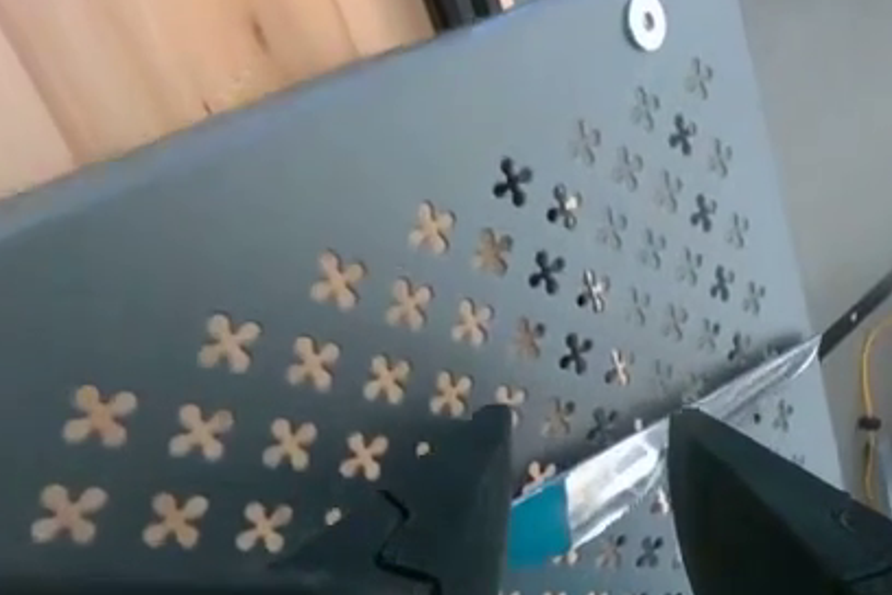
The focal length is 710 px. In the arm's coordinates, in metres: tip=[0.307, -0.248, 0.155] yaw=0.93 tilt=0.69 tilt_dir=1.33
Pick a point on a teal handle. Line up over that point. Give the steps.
Teal handle: pixel (538, 530)
Going straight down, the gripper lands at: (555, 414)
Offset right in the picture ≈ -0.005 m
Offset up in the picture ≈ -0.019 m
Picture right, in the arm's axes = (cos(yaw), sin(yaw)) = (cos(0.93), sin(0.93)) = (0.598, 0.802)
Picture up, in the arm's axes = (-sin(yaw), cos(yaw)) = (-0.802, 0.598)
Move = offset right × picture right + offset up × picture up = -0.005 × (0.598, 0.802) + (-0.019) × (-0.802, 0.598) = (0.012, -0.015) m
Goal = tip + move = (0.307, -0.248) + (0.012, -0.015) = (0.319, -0.263) m
Distance to move = √(0.012² + (-0.015)²) = 0.019 m
Lined up to begin with (within 0.02 m)? 0.019 < 0.02, so yes
